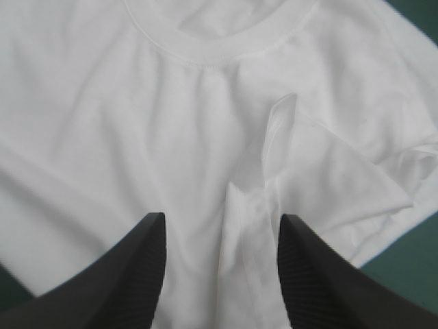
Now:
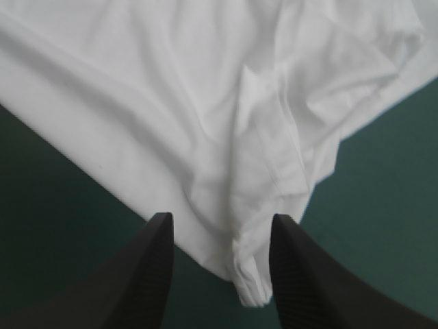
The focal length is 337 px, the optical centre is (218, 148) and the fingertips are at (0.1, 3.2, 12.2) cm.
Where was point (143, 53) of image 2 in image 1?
[115, 163]
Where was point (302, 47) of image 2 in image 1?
[295, 161]
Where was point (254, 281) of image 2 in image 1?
out of view
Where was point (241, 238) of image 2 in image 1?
out of view
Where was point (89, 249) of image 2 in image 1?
out of view
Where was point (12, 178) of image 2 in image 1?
out of view
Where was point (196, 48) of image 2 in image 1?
[176, 159]
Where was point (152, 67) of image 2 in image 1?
[124, 180]
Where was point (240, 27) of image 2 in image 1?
[225, 137]
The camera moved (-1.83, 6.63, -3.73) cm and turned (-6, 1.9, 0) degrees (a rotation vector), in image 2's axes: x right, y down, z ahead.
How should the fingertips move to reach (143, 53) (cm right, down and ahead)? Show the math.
In image 1: (115, 163)
Lens distortion: small
Without the rotation = (115, 163) rotated by (6, -1.9, 0) degrees = (103, 128)
Parallax in y = 128 - 53 = 75 px
Pixels from centre = 128 - 148 = -20 px
Depth = (focal length * move down - pixels from centre * move ahead) / parallax = (337 * 6.63 - (-20) * (-3.73)) / 75 = (2234.31 - 74.6) / 75 = 2159.71 / 75 = 28.8 cm
Right of the camera = (x - centre x) * depth / focal length = (143 - 218) * 28.8 / 337 = -6.4 cm
Down from the camera = (y - centre y) * depth / focal length = (53 - 148) * 28.8 / 337 = -8.1 cm
From the fingertips = (right, down, depth) - fingertips = (-6.4, -8.1, 28.8) - (0.1, 3.2, 12.2) = (-6.5, -11.3, 16.6) cm
Between the fingers? no
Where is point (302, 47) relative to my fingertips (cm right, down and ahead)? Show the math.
In image 1: (295, 161)
Lens distortion: small
Without the rotation = (295, 161) rotated by (6, -1.9, 0) degrees = (283, 126)
Parallax in y = 126 - 47 = 79 px
Pixels from centre = 126 - 148 = -22 px
Depth = (focal length * move down - pixels from centre * move ahead) / parallax = (337 * 6.63 - (-22) * (-3.73)) / 79 = (2234.31 - 82.06) / 79 = 2152.25 / 79 = 27.2 cm
Right of the camera = (x - centre x) * depth / focal length = (302 - 218) * 27.2 / 337 = 6.8 cm
Down from the camera = (y - centre y) * depth / focal length = (47 - 148) * 27.2 / 337 = -8.2 cm
From the fingertips = (right, down, depth) - fingertips = (6.8, -8.2, 27.2) - (0.1, 3.2, 12.2) = (6.7, -11.4, 15.0) cm
Between the fingers? no
